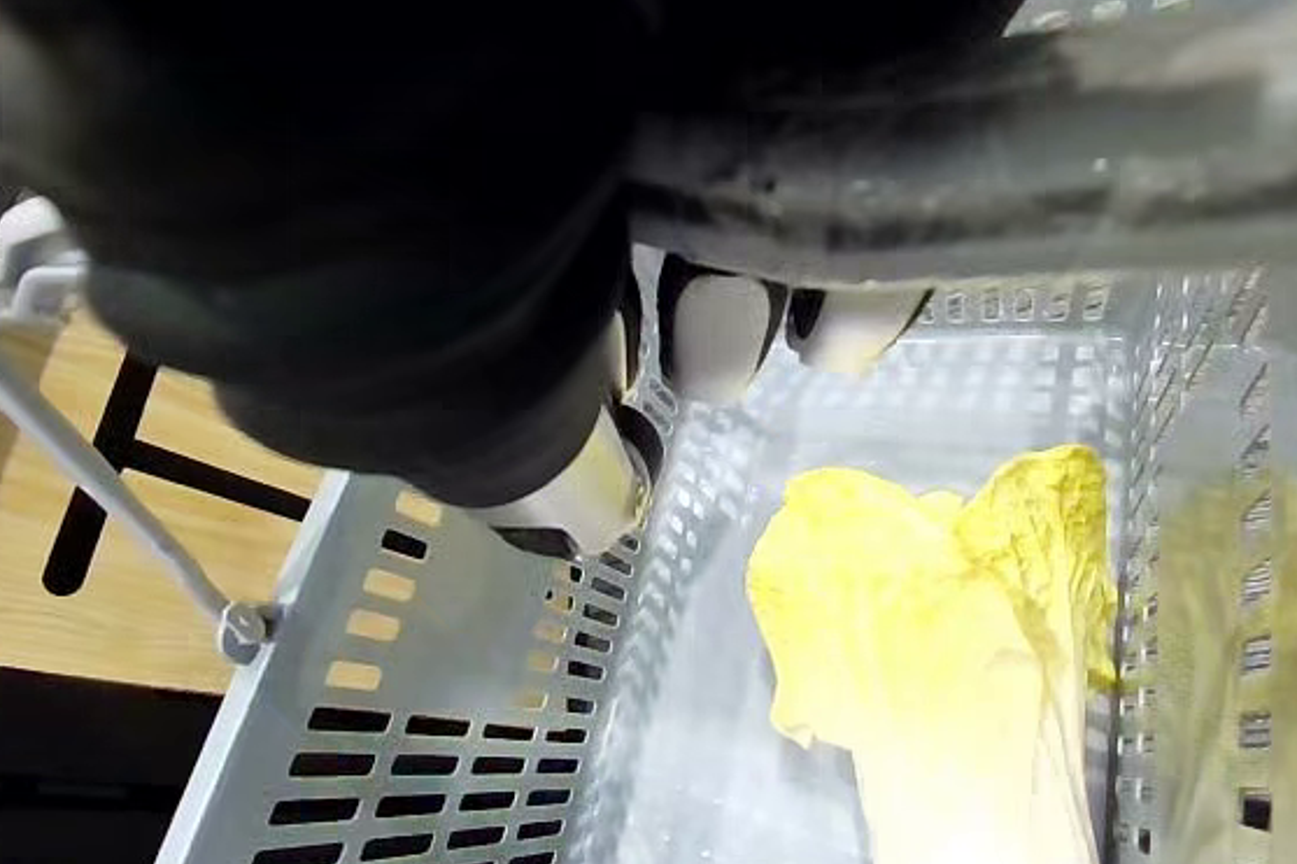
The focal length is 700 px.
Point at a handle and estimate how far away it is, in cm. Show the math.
Position in the image: (1016, 166)
Edge pixels: (984, 48), (996, 276)
Apparent span = √((996 − 984)² + (276 − 48)²) = 228 px
Real span ≈ 1.7 cm
Depth = focal length × real span ÷ apparent span = 700 × 1.7 ÷ 228 = 5.2 cm
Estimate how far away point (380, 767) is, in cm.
22.7
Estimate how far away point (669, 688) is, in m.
0.324
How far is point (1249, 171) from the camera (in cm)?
4.2
